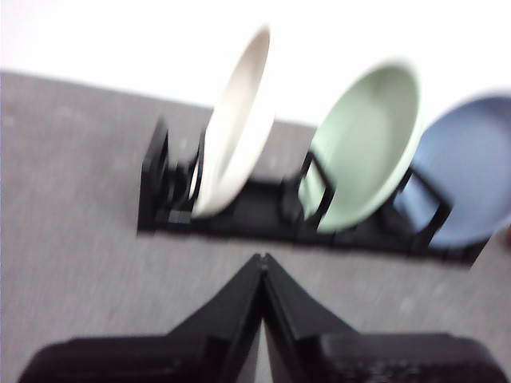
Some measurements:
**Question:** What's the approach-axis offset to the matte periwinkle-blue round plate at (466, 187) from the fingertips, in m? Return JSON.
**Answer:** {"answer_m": 0.333}

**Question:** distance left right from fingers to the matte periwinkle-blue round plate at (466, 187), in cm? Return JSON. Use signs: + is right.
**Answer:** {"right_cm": 26.0}

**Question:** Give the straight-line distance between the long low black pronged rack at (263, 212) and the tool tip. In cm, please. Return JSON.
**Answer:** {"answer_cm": 32.9}

